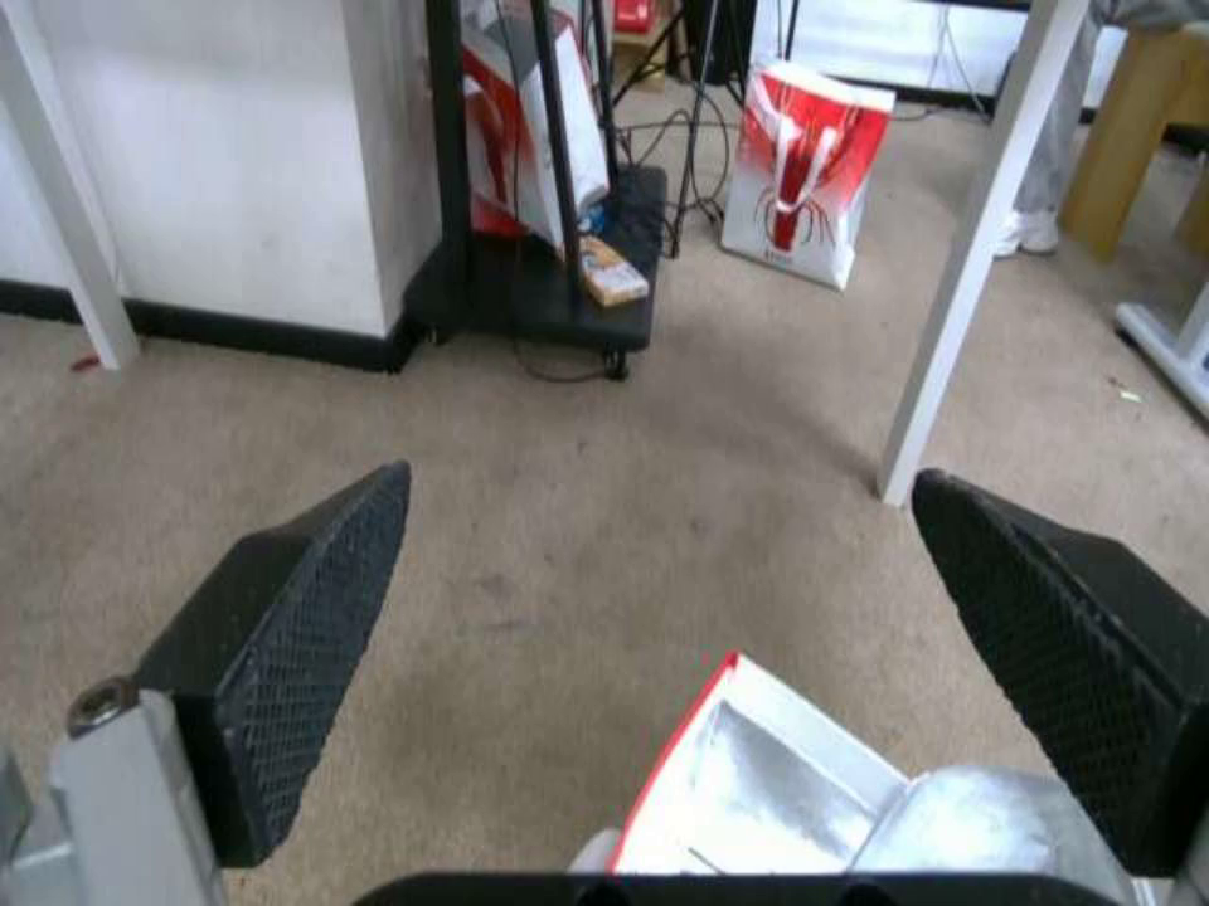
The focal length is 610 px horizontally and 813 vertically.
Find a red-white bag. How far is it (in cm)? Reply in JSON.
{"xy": [812, 134], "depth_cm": 121.6}
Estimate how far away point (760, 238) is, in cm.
135.2
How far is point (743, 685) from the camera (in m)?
0.312
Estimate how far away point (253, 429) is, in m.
0.885
